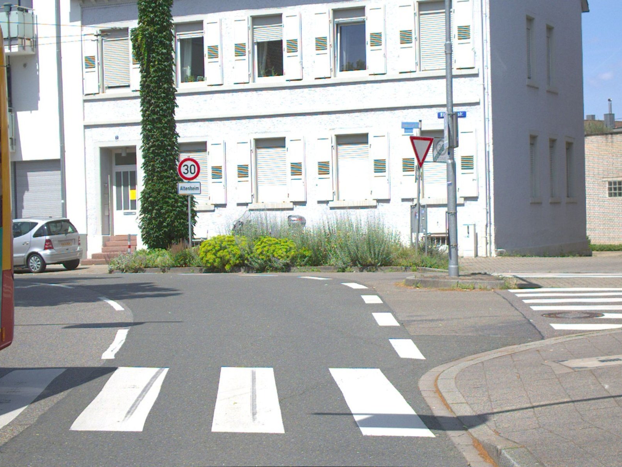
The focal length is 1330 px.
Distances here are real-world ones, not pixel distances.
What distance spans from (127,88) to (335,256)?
504 inches

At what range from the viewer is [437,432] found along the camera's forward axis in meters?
9.34

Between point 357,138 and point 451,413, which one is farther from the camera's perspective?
point 357,138

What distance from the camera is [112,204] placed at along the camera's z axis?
41.4 meters

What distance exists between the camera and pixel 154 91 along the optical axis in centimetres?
3491

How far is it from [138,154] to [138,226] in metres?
2.25

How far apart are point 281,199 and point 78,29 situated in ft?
28.3

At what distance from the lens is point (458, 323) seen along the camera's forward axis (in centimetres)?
1633

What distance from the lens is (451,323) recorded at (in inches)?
642

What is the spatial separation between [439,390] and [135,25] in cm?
3128

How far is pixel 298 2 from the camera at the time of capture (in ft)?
127

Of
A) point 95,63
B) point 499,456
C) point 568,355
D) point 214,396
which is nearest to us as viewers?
point 499,456

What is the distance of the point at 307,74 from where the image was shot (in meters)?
38.7

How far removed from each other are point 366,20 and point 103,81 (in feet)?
28.5

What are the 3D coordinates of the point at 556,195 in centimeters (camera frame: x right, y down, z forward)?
(761, -118, 4149)

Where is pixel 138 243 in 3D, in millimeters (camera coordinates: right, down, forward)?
(-5344, 294, 41111)

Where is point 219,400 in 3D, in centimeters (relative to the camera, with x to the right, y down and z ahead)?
(-72, 129, 1039)

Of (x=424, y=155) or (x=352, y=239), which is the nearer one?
(x=352, y=239)

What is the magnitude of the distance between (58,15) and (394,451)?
116 ft

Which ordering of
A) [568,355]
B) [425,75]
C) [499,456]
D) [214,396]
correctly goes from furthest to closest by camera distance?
[425,75] > [568,355] > [214,396] > [499,456]

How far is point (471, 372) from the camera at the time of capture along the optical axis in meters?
12.4

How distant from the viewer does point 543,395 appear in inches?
416

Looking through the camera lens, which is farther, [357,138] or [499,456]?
[357,138]
